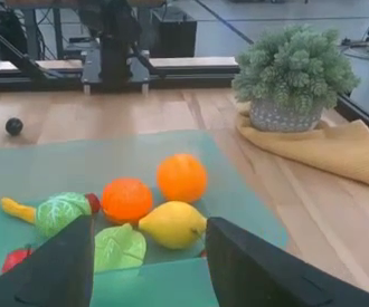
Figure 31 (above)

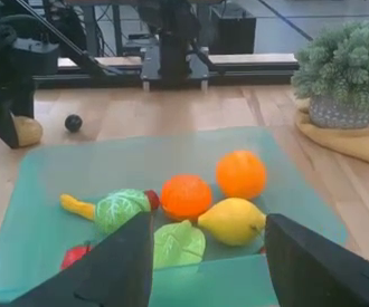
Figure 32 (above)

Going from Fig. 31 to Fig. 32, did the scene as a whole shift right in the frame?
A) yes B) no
A
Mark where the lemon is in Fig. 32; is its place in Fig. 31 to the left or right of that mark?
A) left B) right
A
